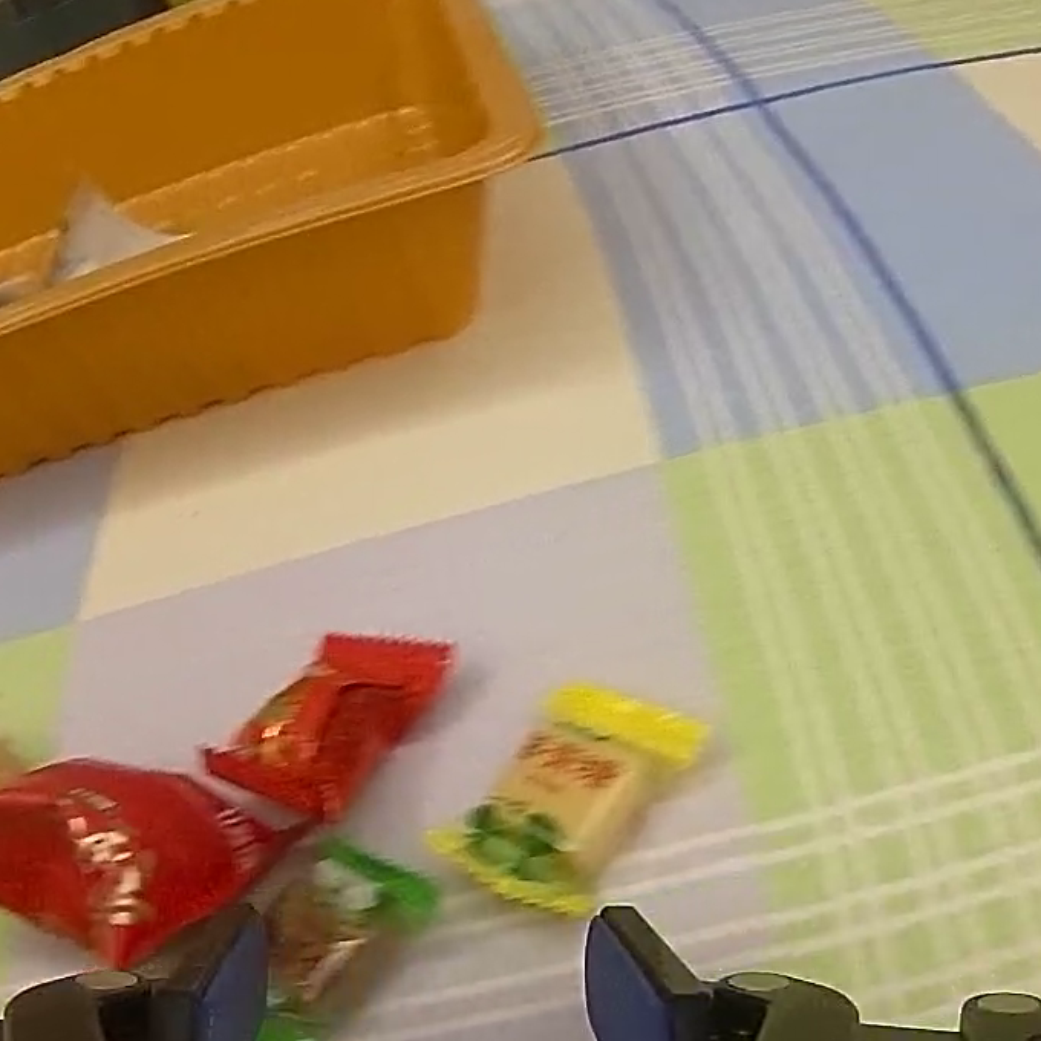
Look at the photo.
Does a leftward nudge carry the green-wrapped candy at (343, 948) away from the centre or toward the centre of the image? away from the centre
If a text caption were centered exactly between the green-wrapped candy at (343, 948) and the yellow candy at (573, 795), on which side of the caption would the yellow candy at (573, 795) be: right or left? right
Suppose the photo fades out column by column, beginning on the right. Is the red packet at (106, 841) gone before the middle of the picture? no
Suppose the red packet at (106, 841) gets towed away from the yellow candy at (573, 795). Which side of the red packet at (106, 841) is at the back, left or right? right
